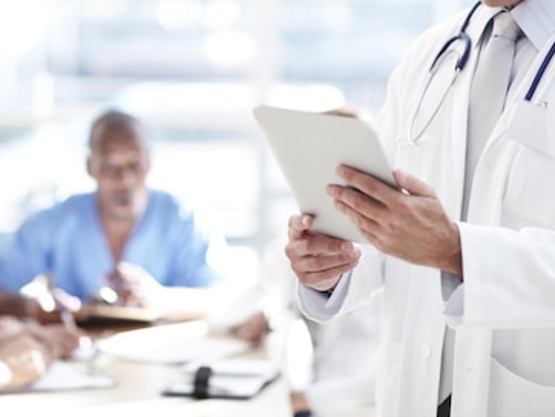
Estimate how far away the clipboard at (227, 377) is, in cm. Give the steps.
Edge pixels: (161, 393), (279, 372)
Physical size ≈ 28.5 cm
Apparent size = √((279 − 161)² + (393 − 372)²) = 120 px
Focal length ≈ 1380 px
Depth = focal length × physical size / apparent size = 1380 × 28.5 / 120 = 327.8 cm
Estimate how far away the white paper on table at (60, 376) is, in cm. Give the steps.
Edge pixels: (30, 385), (114, 385)
Physical size ≈ 20.1 cm
Apparent size = 114 − 30 = 84 px
Depth = focal length × physical size / apparent size = 1380 × 20.1 / 84 = 330.2 cm
